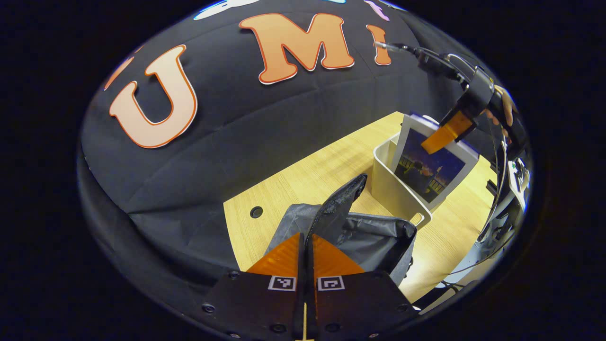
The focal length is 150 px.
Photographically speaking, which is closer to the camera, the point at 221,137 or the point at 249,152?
the point at 221,137

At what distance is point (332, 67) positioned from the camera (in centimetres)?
43.2

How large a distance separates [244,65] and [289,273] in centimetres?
50.4

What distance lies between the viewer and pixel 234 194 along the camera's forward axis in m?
0.668

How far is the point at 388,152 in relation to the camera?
413 mm

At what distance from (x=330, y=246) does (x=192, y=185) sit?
615mm

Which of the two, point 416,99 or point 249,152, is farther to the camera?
point 416,99

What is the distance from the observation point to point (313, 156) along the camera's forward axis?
732mm

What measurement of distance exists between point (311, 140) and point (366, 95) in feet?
1.312

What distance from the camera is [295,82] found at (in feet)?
1.389

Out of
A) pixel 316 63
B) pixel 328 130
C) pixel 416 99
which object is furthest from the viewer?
pixel 416 99

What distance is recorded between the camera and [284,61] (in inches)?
13.64

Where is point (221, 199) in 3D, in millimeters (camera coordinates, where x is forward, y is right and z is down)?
(641, -383, 139)

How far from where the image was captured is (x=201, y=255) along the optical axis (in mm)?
574

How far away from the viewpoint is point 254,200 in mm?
646

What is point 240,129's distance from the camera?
0.459m

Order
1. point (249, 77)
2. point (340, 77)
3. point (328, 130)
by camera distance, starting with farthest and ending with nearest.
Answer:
1. point (328, 130)
2. point (340, 77)
3. point (249, 77)

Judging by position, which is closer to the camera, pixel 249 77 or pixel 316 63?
pixel 249 77

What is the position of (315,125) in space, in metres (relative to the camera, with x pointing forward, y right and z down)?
(0.612, 0.057, -0.233)

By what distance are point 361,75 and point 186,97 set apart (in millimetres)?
702

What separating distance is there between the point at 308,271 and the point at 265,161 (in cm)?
58.4

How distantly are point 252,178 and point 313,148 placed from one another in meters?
0.326

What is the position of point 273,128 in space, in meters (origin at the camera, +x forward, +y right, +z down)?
(0.526, -0.104, -0.187)
